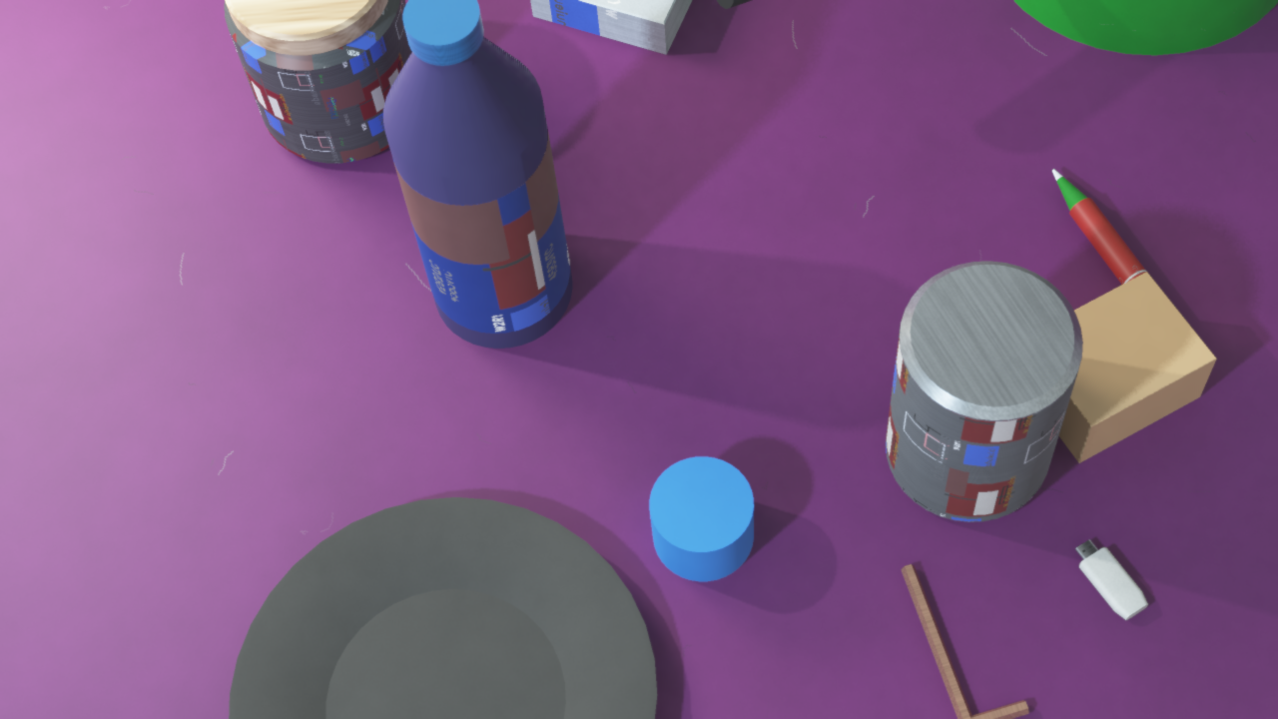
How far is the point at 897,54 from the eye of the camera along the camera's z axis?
1.005 m

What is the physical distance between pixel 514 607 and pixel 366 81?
0.261m

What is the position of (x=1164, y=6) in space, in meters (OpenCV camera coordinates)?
(0.255, -0.171, 0.960)

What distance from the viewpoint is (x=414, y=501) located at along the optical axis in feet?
2.904

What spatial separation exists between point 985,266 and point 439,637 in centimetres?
28.5

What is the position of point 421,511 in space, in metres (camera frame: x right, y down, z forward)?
(-0.097, 0.068, 0.883)

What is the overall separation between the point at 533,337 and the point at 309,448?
11.7 cm

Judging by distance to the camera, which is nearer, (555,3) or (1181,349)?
(1181,349)

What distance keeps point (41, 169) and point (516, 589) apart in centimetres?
34.2

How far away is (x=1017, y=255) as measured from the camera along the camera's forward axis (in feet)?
3.102

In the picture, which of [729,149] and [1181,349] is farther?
[729,149]

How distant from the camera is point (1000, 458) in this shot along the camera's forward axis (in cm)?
82.0

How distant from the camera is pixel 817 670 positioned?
2.800 ft

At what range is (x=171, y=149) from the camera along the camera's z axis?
3.284 feet

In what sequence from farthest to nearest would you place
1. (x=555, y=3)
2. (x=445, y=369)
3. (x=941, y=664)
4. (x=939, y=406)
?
(x=555, y=3) > (x=445, y=369) > (x=941, y=664) > (x=939, y=406)

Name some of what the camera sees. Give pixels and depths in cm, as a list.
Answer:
- plug (1111, 580): 85.8 cm
- can (980, 389): 79.0 cm

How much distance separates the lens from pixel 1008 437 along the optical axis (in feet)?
2.634

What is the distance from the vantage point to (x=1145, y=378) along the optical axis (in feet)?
2.850
